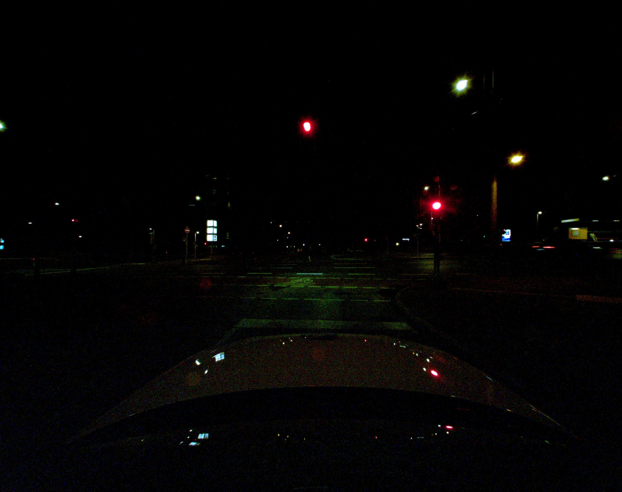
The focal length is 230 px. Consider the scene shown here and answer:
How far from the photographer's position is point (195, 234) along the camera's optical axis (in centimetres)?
6634

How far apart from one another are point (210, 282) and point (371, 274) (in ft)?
26.9

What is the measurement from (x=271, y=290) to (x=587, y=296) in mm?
8945

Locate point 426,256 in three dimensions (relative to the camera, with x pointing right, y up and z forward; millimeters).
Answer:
(11881, -1256, 24953)

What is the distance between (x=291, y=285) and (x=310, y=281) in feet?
4.38

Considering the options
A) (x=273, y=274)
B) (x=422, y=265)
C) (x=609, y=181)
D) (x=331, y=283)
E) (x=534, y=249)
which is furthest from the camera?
(x=609, y=181)

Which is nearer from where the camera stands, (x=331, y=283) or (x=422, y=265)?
(x=331, y=283)

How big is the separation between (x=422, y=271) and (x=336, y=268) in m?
5.50

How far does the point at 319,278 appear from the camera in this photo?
11618 mm

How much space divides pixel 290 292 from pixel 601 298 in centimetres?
835

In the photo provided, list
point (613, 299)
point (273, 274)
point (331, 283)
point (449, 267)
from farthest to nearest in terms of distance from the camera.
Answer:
point (449, 267) → point (273, 274) → point (331, 283) → point (613, 299)

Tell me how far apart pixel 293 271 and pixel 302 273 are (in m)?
1.15

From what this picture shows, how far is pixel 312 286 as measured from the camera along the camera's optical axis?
895 cm

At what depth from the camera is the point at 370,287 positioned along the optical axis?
355 inches

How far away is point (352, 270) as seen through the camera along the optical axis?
1513 cm

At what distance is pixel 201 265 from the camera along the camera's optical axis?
2183 centimetres

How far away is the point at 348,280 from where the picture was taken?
35.0 feet

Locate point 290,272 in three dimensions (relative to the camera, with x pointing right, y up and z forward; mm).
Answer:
(-1519, -1663, 14008)

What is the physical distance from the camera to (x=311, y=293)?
7.86 meters

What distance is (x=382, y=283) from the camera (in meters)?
9.98

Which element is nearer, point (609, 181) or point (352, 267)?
point (352, 267)

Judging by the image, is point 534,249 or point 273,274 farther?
point 534,249

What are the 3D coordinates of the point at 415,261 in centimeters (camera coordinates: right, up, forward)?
(896, -145, 2080)
